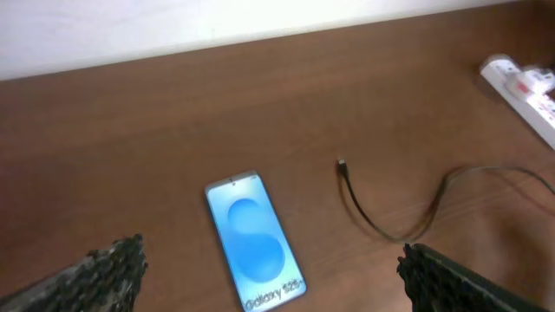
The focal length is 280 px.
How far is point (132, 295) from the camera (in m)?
0.089
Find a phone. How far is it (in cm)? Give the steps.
Pixel: (269, 280)
Endpoints: (224, 252), (282, 229)
Size in the image = √((282 - 224)² + (252 - 229)²) = 62 px
Physical size ≈ 7.3 cm
Distance = focal length × physical size / size in the image = 280 × 7.3 / 62 = 33.0 cm
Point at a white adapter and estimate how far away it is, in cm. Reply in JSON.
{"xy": [523, 85], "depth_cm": 48.9}
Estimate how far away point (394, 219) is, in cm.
38.1
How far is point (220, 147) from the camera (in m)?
0.402
